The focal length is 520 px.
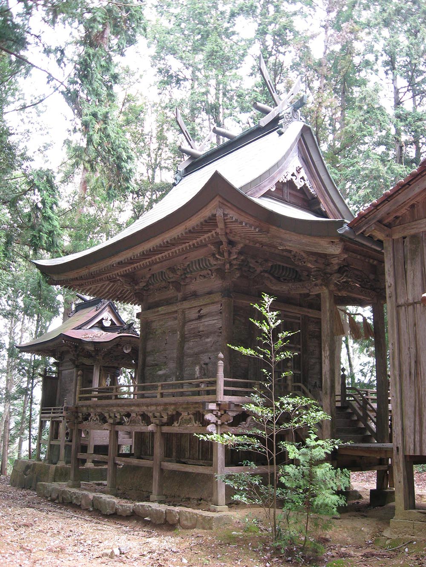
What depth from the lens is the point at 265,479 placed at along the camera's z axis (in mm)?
10617

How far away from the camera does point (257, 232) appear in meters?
9.82

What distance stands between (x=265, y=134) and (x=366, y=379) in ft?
50.5

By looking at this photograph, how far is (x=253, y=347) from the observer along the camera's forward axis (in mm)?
11453

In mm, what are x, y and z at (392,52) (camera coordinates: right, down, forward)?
(8881, -11489, 25875)

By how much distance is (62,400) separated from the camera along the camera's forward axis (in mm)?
20359

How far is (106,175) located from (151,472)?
8.73 meters

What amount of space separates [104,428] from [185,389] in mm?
3778

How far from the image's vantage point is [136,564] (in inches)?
293

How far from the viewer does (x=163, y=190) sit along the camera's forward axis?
93.6 feet

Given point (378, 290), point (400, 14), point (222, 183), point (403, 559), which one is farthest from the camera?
point (400, 14)

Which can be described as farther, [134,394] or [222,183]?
[134,394]

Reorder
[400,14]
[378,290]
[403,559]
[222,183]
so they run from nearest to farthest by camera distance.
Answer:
[403,559]
[222,183]
[378,290]
[400,14]

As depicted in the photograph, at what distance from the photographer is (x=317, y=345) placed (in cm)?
1274

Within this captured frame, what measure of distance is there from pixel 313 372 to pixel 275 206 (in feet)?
13.4

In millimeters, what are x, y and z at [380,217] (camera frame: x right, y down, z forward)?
(2587, -1026, 8055)

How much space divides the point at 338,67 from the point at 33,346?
69.7 feet

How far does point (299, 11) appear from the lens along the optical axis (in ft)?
104

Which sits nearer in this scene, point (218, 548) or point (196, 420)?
point (218, 548)

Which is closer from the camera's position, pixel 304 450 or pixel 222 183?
pixel 304 450

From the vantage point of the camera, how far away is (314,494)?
24.1ft

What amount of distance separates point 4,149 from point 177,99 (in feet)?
63.0

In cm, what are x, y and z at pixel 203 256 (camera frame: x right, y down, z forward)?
(-20, -59, 1155)
